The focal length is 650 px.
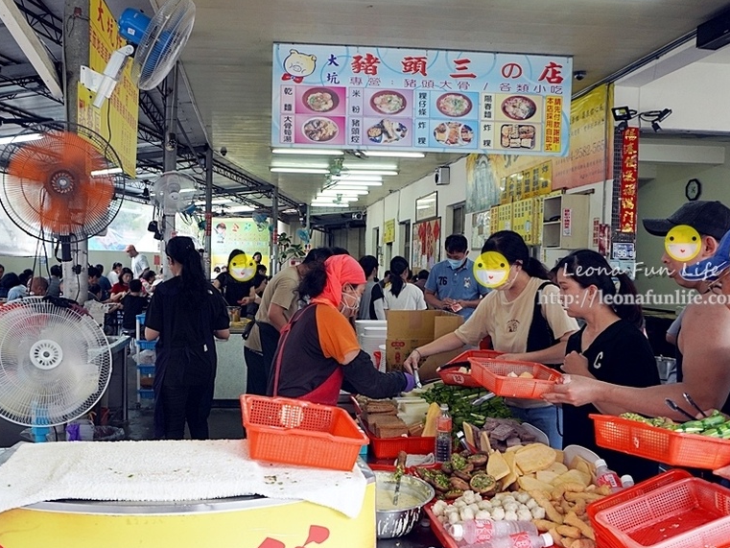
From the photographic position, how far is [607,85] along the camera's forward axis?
7175 mm

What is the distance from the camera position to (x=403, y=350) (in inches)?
195

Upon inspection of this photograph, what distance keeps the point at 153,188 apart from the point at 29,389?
16.6ft

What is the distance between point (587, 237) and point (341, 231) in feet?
86.2

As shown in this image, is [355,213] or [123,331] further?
[355,213]

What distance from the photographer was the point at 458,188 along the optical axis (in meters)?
12.2

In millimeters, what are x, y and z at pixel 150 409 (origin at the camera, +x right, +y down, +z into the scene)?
(-2477, 1560, 7332)

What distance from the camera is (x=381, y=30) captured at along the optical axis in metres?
5.71

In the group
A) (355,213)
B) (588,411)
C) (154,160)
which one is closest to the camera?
(588,411)

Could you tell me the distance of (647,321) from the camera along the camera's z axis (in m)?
8.31

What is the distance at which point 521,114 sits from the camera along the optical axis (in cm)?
614

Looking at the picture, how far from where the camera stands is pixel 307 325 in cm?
313

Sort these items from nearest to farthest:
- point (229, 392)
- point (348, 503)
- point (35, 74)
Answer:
point (348, 503) < point (229, 392) < point (35, 74)

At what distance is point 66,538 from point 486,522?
52.5 inches

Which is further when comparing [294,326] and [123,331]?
[123,331]

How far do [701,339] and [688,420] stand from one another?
322 mm

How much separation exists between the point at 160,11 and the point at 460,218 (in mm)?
9411

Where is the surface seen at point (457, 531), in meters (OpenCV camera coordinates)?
(0.29, 0.83, 2.11)

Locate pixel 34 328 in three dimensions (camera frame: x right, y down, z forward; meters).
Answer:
(-1.20, 0.20, 2.28)

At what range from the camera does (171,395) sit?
14.5 ft

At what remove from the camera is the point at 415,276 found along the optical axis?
39.4ft

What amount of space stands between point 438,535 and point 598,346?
1316 millimetres

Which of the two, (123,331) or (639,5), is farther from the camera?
(123,331)
